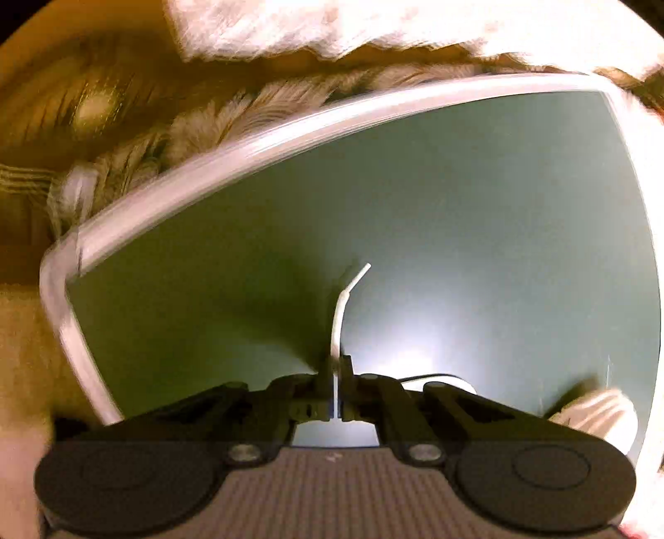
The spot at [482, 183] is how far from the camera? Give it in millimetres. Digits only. 185
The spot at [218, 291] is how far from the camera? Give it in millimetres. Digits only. 163
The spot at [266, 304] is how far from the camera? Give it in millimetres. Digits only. 169
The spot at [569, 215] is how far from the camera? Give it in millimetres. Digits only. 202
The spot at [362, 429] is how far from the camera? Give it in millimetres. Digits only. 186
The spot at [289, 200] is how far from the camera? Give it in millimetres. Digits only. 166
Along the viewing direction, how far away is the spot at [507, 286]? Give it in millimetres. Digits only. 196
